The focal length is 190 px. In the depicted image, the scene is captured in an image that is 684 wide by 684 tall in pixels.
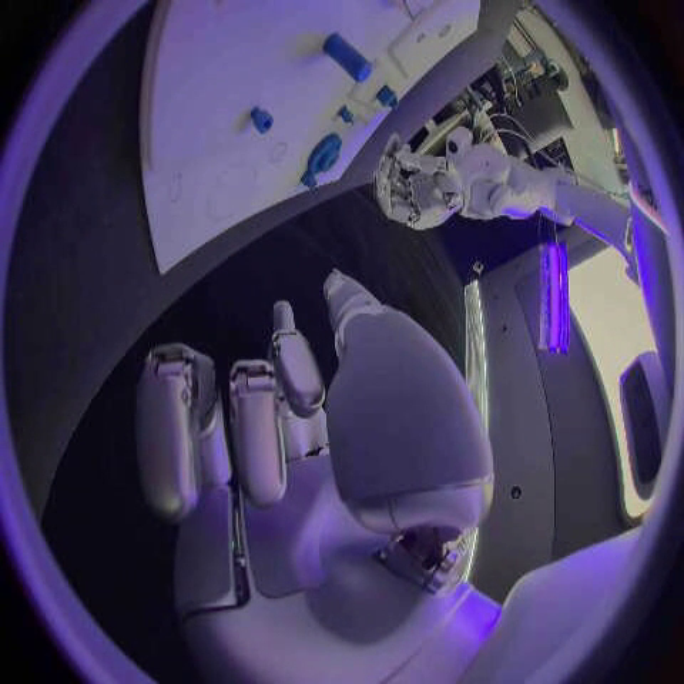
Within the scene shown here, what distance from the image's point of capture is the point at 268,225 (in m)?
0.330

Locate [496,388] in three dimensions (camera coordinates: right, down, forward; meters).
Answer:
(1.735, 0.409, 1.636)

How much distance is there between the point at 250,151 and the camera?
0.138m

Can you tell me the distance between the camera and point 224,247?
0.259 meters

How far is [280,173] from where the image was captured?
208mm

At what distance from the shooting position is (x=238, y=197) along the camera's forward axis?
0.180 meters

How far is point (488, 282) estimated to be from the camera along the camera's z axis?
7.785 ft

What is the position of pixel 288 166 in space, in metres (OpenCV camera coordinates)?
(-0.064, -0.185, 0.208)

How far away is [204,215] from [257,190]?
7.6 cm

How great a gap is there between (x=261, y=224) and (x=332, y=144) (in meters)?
0.165

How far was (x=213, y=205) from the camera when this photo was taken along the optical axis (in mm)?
154

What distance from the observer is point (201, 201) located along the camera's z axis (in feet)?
0.444

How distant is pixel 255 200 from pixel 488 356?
2.587 m

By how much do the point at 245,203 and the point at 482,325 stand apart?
2856 mm

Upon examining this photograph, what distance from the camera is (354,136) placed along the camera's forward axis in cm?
26.0

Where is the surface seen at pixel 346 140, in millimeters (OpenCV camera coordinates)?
(17, -272, 256)

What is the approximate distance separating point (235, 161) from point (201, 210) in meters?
0.050
